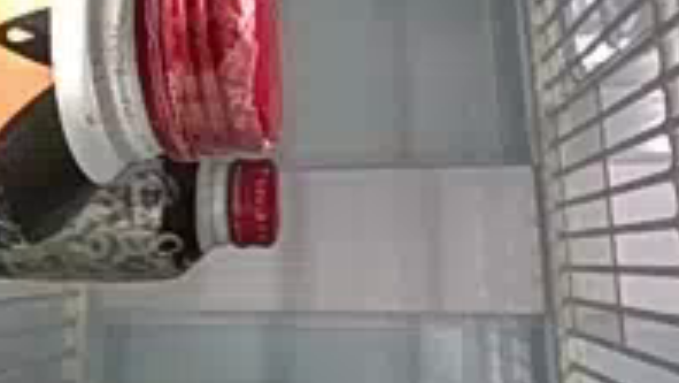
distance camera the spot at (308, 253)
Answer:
~45.4 centimeters
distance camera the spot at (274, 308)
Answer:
~45.3 centimeters
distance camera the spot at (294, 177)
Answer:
~45.7 centimeters
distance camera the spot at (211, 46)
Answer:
~11.2 centimeters
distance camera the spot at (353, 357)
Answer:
~46.3 centimeters
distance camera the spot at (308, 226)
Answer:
~45.5 centimeters
